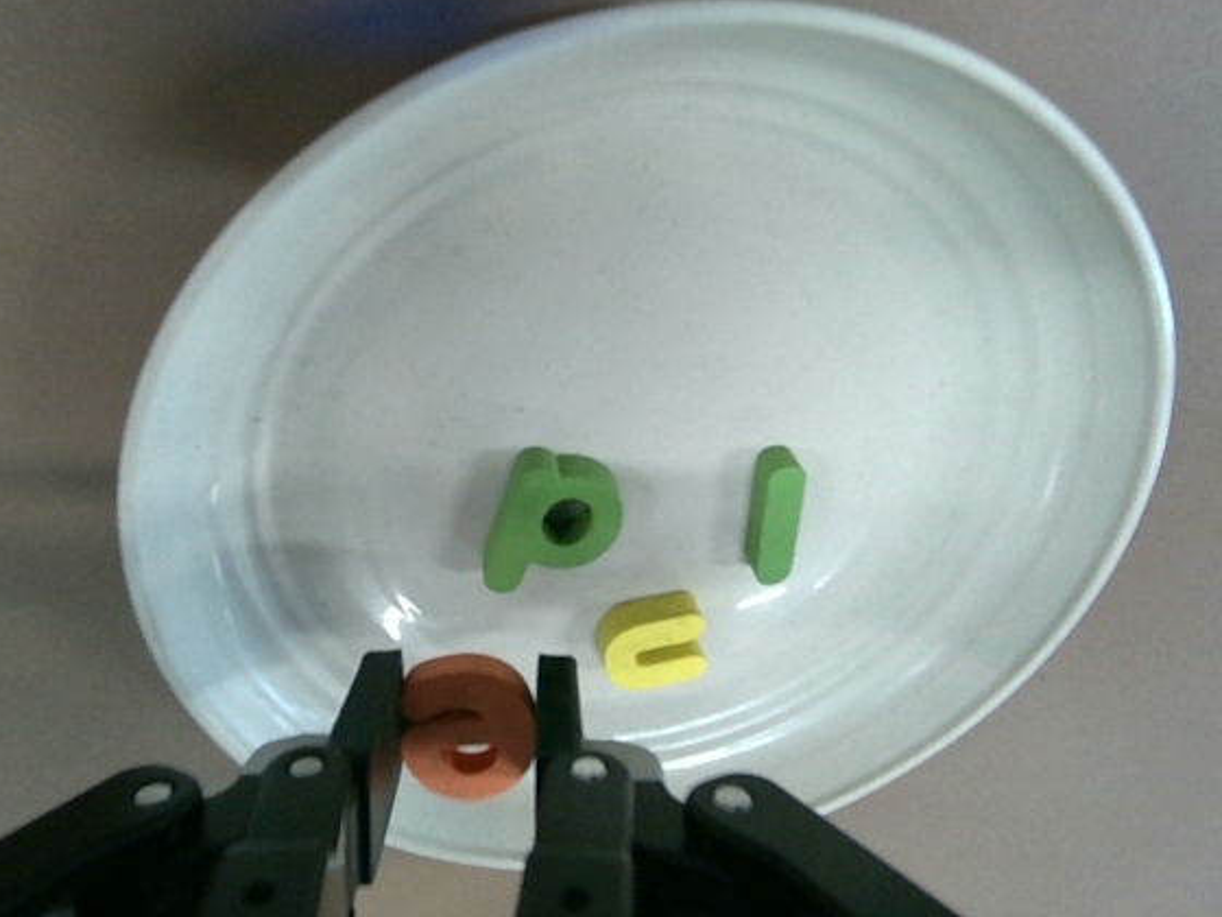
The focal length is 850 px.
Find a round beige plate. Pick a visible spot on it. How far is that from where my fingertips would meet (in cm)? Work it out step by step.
Where the fingertips would meet: at (473, 704), depth: about 16.4 cm
Round beige plate: at (699, 195), depth: about 15.1 cm
Forward = object depth - fingertip depth = 15.1 - 16.4 = -1.3 cm
Right of the fingertips: about 4.1 cm
Down from the fingertips: about -9.6 cm
Total distance = sqrt(forward^2 + right^2 + down^2) = sqrt((-1.3)^2 + 4.1^2 + (-9.6)^2) = 10.5 cm
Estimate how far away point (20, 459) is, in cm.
16.7
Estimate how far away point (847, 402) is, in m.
0.177
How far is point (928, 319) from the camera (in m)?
0.168
